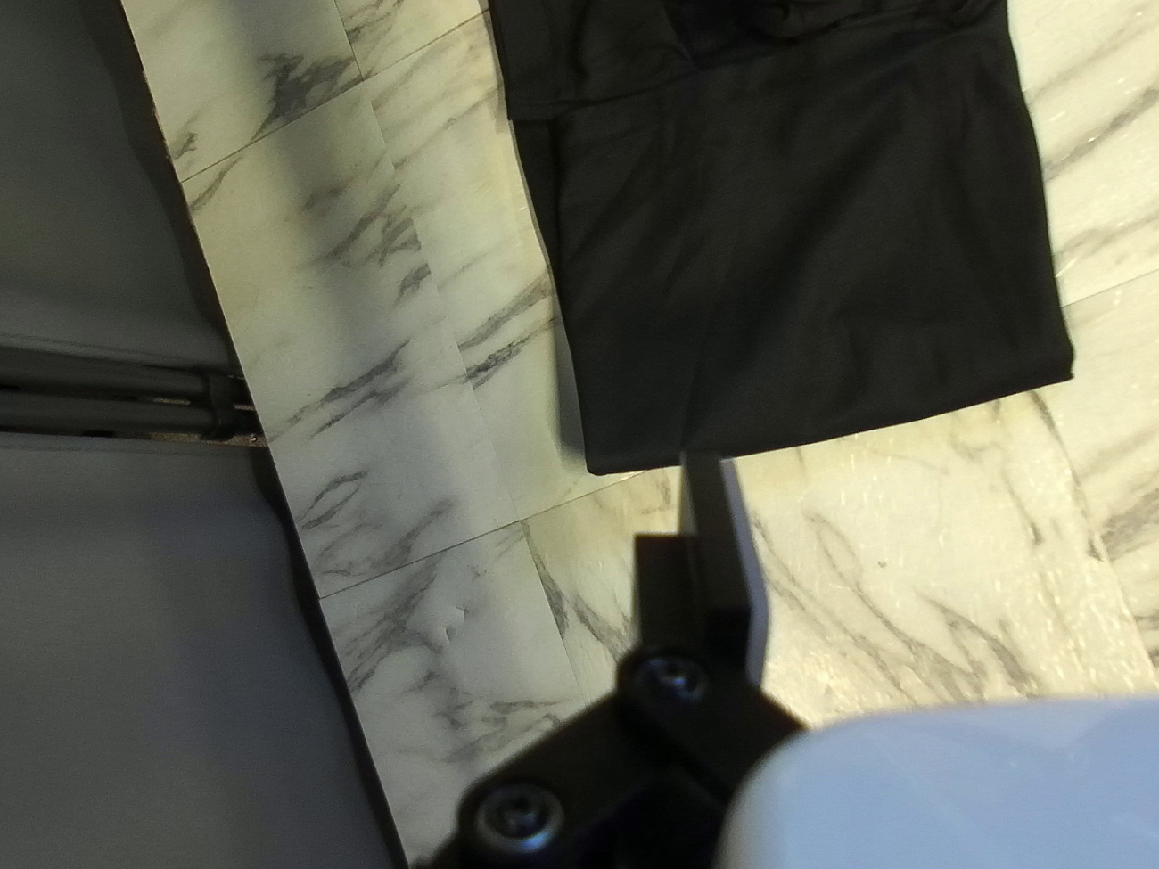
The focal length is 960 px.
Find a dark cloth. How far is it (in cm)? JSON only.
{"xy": [776, 139], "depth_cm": 55.1}
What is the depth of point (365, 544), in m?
0.64
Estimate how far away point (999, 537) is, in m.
0.53
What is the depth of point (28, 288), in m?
0.56
